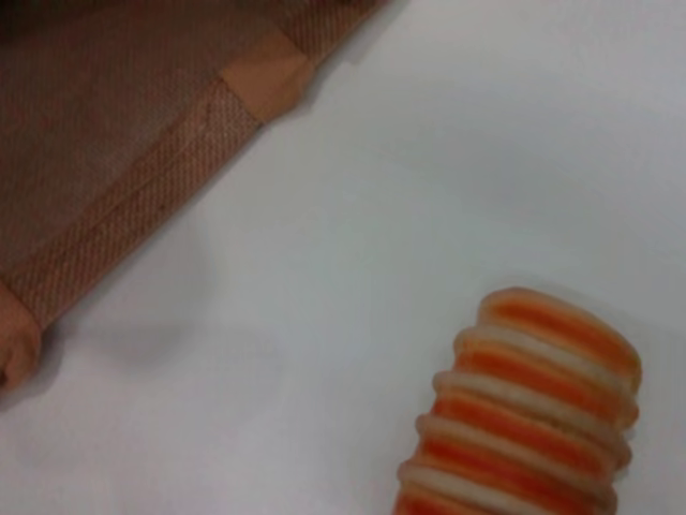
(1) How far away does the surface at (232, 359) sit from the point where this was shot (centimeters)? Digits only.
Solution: 24.7
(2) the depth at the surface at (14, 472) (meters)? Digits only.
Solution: 0.237
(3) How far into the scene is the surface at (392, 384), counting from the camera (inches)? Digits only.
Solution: 9.4
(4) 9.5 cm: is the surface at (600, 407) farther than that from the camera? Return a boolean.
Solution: true
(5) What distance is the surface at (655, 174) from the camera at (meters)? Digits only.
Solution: 0.262
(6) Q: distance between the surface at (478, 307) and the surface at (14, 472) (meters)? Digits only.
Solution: 0.180
